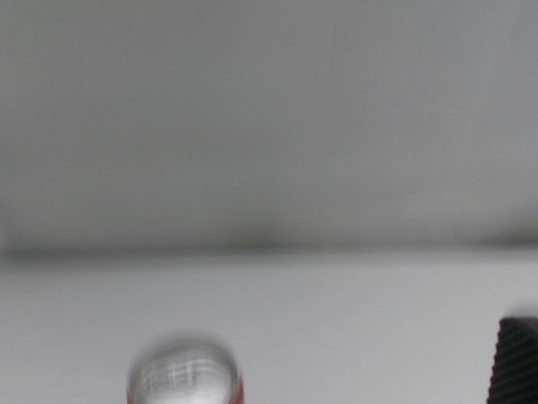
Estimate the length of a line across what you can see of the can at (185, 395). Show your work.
Actual span ≈ 5.5 cm
Edges: (127, 395), (243, 395)
Span in the image = 243 - 127 = 116 px
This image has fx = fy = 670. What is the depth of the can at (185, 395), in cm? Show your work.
Depth = focal length * actual span / span in the image = 670 * 5.5 / 116 = 31.8 cm
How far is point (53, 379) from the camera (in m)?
0.521
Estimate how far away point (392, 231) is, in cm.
63.8
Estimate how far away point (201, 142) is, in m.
0.579
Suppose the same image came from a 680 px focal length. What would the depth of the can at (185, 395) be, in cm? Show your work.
Depth = focal length * actual span / span in the image = 680 * 5.5 / 116 = 32.2 cm
